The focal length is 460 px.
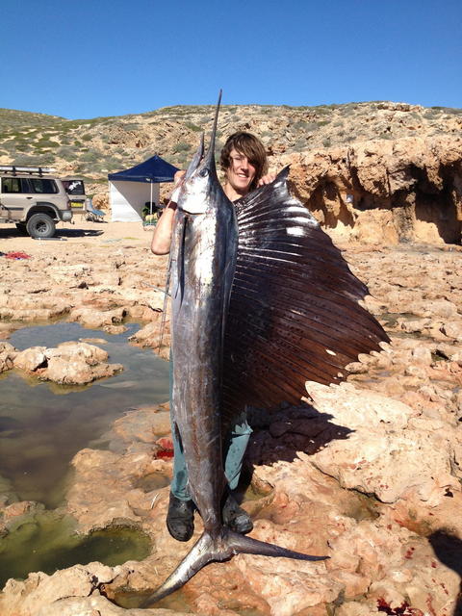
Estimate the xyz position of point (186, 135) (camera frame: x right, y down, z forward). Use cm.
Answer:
(-382, -1475, 3897)

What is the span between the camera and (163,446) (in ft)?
9.37

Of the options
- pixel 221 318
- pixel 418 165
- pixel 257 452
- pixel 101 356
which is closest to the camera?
pixel 221 318

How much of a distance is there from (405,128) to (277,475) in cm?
2448

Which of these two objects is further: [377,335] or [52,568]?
[52,568]

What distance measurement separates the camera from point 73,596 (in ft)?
5.31

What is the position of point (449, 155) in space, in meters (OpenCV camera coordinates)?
(4.61, -3.21, 9.62)

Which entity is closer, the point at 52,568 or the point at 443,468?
the point at 52,568

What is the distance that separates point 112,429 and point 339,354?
6.76 ft

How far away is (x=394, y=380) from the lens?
3.53 metres

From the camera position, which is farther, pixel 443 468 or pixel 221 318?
pixel 443 468

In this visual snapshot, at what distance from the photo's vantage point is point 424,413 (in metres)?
2.91

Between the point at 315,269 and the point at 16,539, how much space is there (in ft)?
5.83

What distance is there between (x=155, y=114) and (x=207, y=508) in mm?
52088

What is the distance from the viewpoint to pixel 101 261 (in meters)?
9.21

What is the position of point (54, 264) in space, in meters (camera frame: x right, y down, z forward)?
(-3.38, -0.84, 8.73)

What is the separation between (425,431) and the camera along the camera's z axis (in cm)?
261

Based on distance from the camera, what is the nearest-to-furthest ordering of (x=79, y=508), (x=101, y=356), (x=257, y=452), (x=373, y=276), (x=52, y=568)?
(x=52, y=568)
(x=79, y=508)
(x=257, y=452)
(x=101, y=356)
(x=373, y=276)

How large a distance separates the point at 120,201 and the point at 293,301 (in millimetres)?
20041

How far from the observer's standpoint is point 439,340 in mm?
4688

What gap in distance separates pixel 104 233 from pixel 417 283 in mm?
11672

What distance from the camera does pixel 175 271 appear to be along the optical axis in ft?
5.00

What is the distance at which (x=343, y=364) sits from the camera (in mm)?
1590
